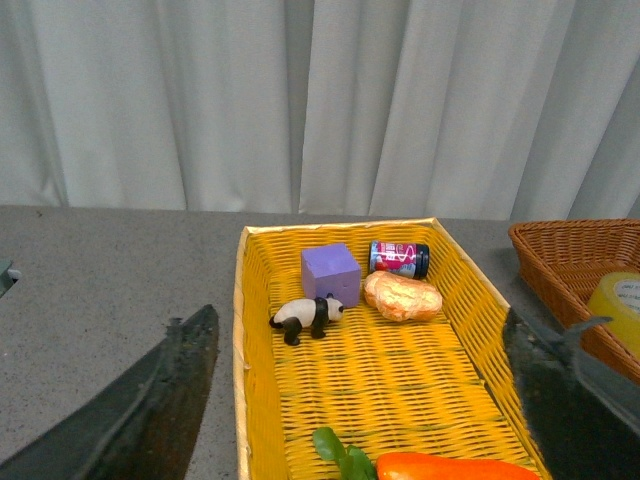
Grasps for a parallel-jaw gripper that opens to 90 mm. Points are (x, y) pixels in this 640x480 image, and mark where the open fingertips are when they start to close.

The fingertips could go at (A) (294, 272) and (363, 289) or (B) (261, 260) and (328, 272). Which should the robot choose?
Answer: A

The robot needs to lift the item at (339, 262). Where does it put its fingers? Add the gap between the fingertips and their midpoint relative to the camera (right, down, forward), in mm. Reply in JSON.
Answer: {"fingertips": [[293, 283], [365, 294]], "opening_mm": 87, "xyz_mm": [12, 51, 480]}

